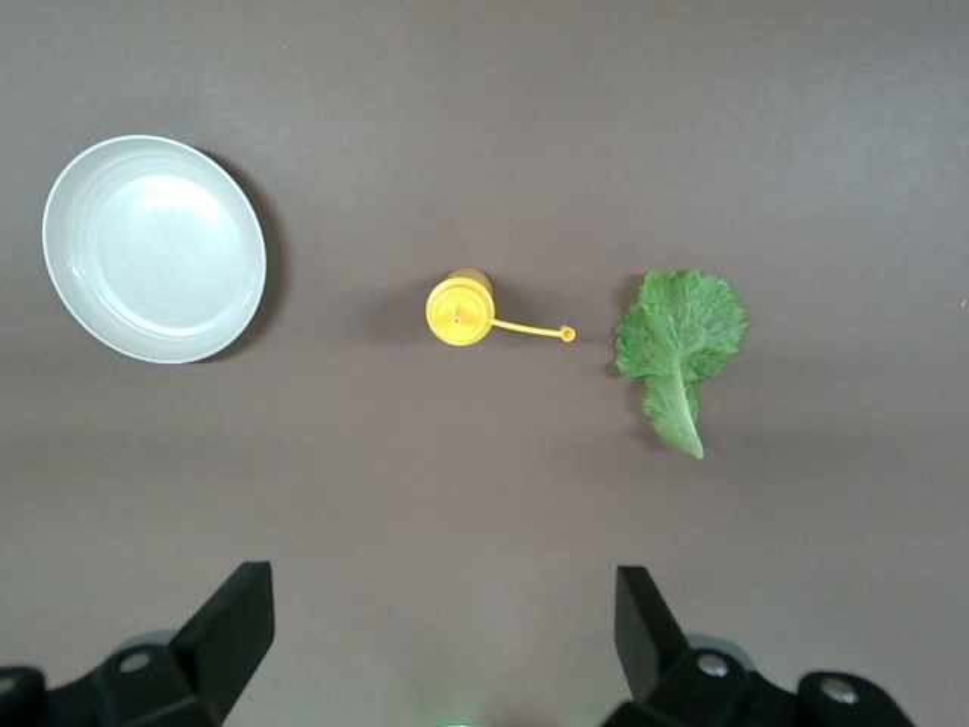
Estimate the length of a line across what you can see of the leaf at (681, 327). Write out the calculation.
Real size ≈ 13.9 cm
Opposite edges: (650, 416), (702, 272)
Size in pixels = √((702 - 650)² + (416 - 272)²) = 153 px
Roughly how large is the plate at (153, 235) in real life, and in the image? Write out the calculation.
Real size ≈ 19.7 cm
Opposite edges: (70, 164), (239, 333)
Size in pixels = √((239 - 70)² + (333 - 164)²) = 239 px
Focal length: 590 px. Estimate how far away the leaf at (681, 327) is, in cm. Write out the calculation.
Depth = focal length × real size / size in pixels = 590 × 13.9 / 153 = 53.6 cm
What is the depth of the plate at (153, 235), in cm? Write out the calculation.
Depth = focal length × real size / size in pixels = 590 × 19.7 / 239 = 48.6 cm
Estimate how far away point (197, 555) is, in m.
0.615
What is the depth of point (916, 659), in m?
0.630
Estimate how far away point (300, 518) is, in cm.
60.3
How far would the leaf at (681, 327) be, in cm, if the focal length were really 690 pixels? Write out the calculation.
Depth = focal length × real size / size in pixels = 690 × 13.9 / 153 = 62.7 cm
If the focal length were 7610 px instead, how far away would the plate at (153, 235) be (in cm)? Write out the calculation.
Depth = focal length × real size / size in pixels = 7610 × 19.7 / 239 = 627.3 cm
